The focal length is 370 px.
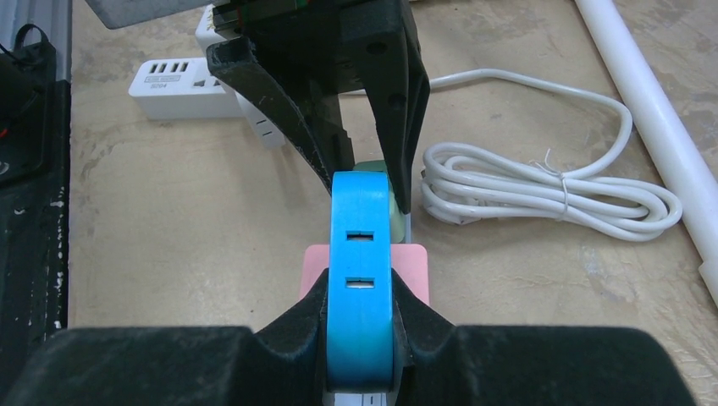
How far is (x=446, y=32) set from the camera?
376mm

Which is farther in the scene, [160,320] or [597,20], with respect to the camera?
[597,20]

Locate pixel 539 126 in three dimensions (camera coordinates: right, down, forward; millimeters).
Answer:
(146, -69, 308)

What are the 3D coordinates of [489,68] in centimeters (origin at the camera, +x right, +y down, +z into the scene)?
(11.3, -12.7, 33.5)

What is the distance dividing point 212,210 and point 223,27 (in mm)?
181

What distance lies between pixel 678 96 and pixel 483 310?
0.259m

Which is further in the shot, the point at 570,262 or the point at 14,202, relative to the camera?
the point at 14,202

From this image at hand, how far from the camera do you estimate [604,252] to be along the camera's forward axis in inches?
9.87

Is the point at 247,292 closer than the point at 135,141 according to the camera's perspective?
Yes

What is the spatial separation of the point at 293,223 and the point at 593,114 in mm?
266

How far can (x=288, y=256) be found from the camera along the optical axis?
0.889 ft

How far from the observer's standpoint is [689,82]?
1.037ft

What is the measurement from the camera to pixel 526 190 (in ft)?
0.780

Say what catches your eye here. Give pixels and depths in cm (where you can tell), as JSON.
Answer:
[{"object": "blue plug", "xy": [361, 261], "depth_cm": 9.8}, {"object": "coiled white cable", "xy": [541, 191]}, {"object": "pink socket block", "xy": [415, 263], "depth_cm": 16.6}]

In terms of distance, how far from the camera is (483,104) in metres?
0.325

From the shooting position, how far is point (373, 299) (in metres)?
0.094

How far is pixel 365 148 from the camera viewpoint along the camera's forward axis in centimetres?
31.3

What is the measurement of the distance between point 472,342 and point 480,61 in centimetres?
36.7
